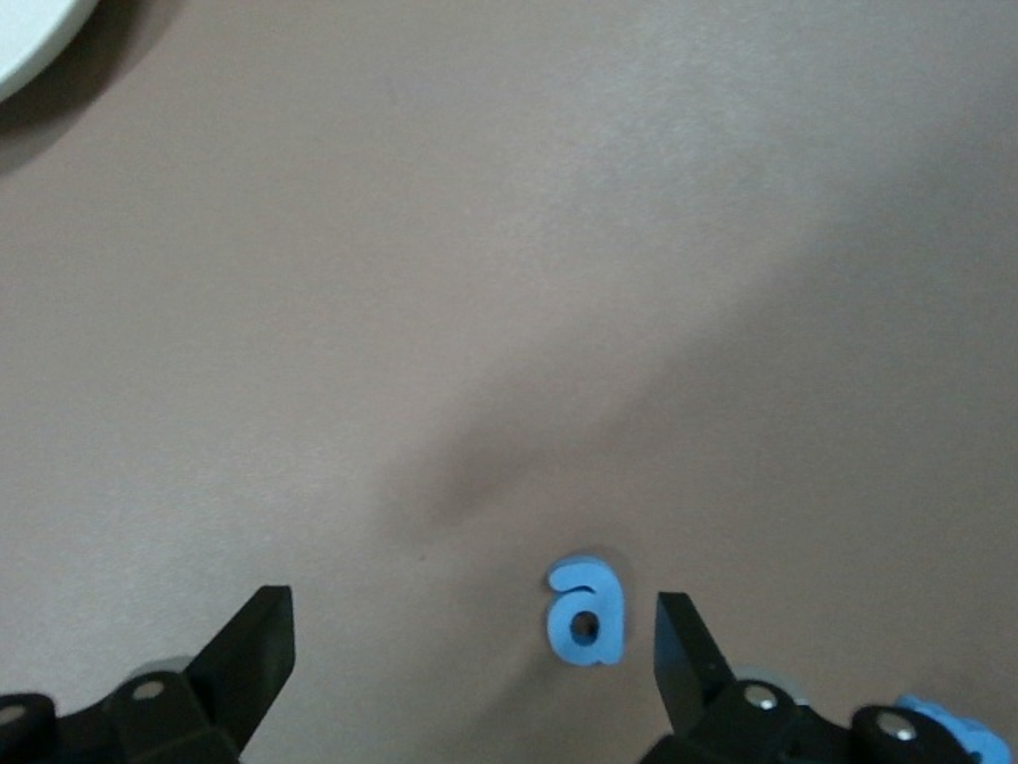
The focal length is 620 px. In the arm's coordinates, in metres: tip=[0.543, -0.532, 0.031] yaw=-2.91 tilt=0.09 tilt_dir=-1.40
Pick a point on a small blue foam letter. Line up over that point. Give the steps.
Small blue foam letter: pixel (589, 608)
Where the gripper would land: (481, 578)
Gap right in the image ≈ 0.034 m
Gap up in the image ≈ -0.008 m
Image right, in the arm's axes = (cos(yaw), sin(yaw)) = (cos(-2.91), sin(-2.91)) = (-0.973, -0.230)
Image up, in the arm's axes = (-sin(yaw), cos(yaw)) = (0.230, -0.973)
Move = gap right × image right + gap up × image up = 0.034 × (-0.973, -0.230) + (-0.008) × (0.230, -0.973) = (-0.035, 0.000) m
Target = tip + move = (0.543, -0.532) + (-0.035, 0.000) = (0.508, -0.532) m
Length of the move = √((-0.035)² + 0.000²) = 0.035 m
Lined up to begin with (within 0.02 m)? 0.035 ≥ 0.02, so no
